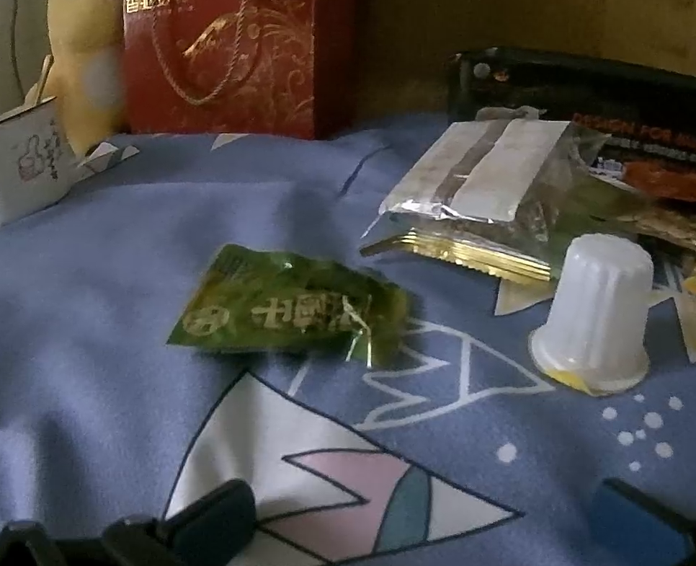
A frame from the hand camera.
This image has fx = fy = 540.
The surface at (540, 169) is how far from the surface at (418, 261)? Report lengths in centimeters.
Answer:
7.2 cm
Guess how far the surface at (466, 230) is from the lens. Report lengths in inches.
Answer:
8.4 in
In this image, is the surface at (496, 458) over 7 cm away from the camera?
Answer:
yep
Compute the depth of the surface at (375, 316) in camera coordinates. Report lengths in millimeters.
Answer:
201 mm
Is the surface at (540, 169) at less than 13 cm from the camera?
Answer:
nope
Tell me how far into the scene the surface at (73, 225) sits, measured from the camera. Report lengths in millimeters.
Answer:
346 mm
